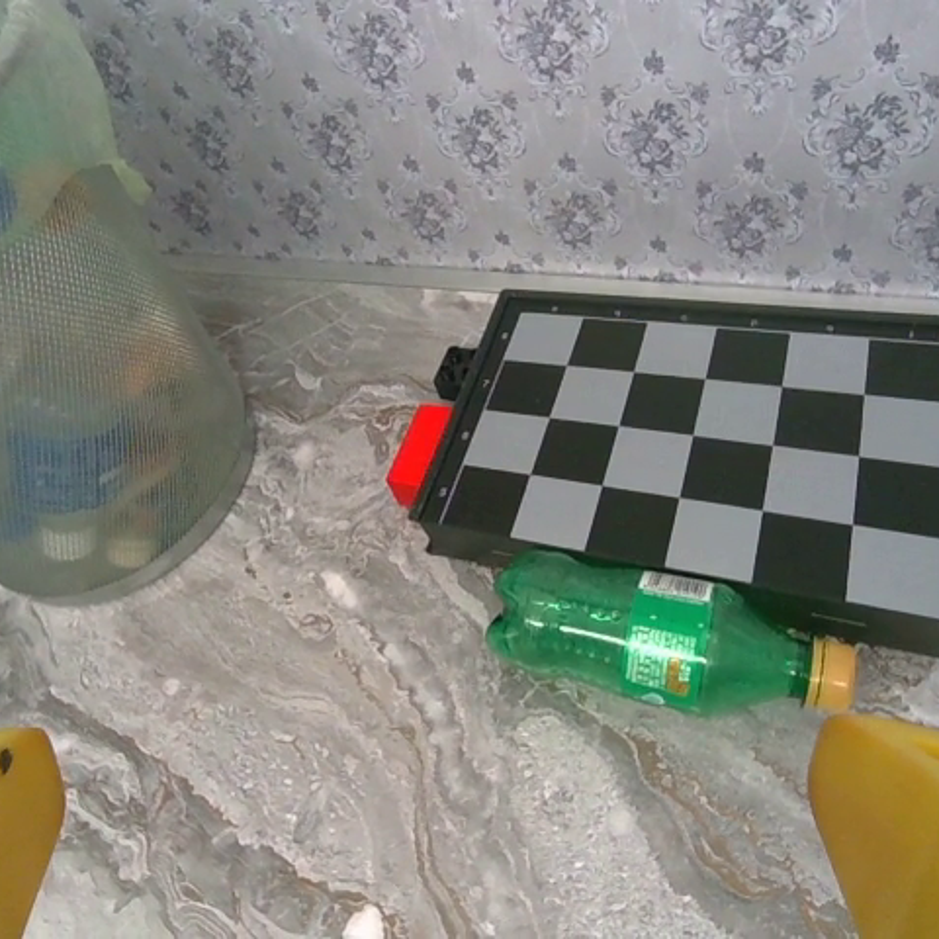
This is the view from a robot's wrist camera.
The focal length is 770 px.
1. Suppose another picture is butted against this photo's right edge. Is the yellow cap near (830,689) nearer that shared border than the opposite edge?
yes
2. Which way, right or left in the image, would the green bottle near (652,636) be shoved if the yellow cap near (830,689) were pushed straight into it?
left
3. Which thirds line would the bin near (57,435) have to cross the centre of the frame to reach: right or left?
right
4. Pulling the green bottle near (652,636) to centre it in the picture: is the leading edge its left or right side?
left
